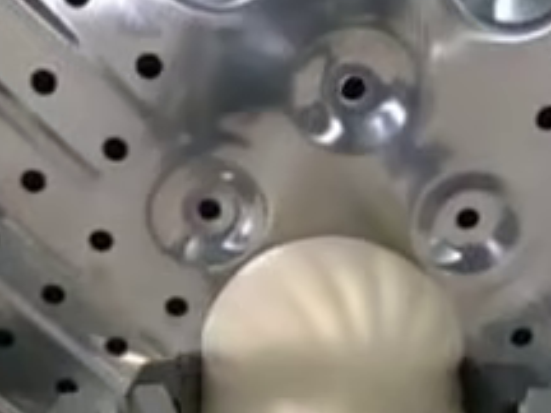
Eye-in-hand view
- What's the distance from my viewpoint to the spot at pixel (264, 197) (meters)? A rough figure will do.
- Looks like 0.23 meters.
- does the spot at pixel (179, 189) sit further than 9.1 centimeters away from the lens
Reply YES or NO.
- YES
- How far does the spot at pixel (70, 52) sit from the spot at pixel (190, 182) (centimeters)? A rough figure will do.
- Best guess: 5 centimeters.
